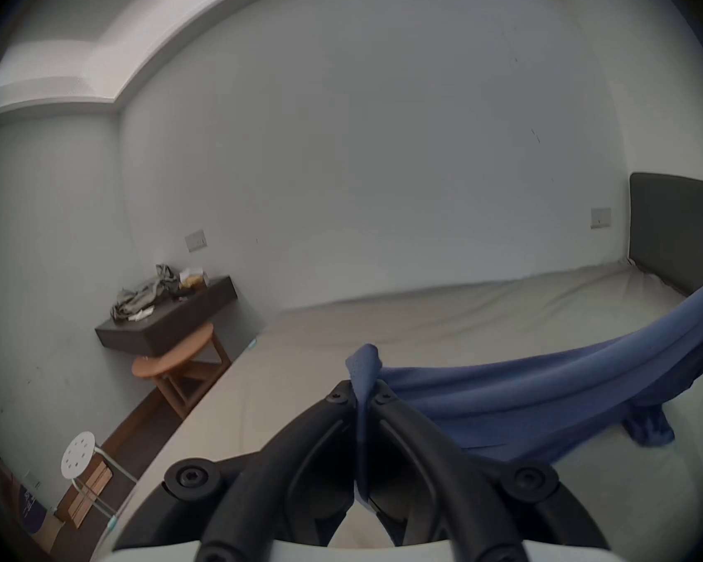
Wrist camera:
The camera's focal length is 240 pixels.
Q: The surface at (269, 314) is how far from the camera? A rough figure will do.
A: 50 inches, roughly.
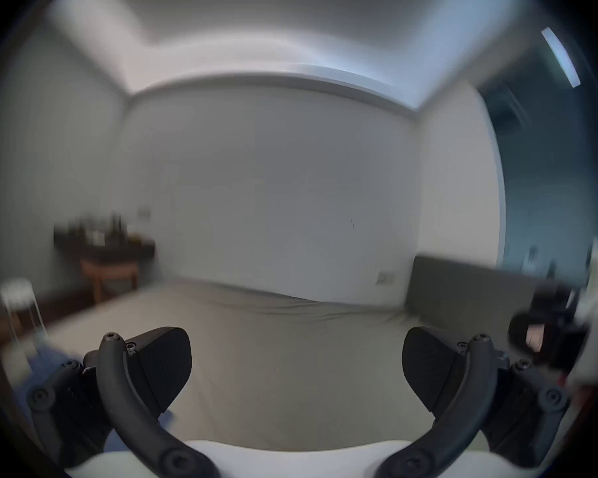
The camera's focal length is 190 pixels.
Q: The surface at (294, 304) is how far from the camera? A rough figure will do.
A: 50 inches, roughly.
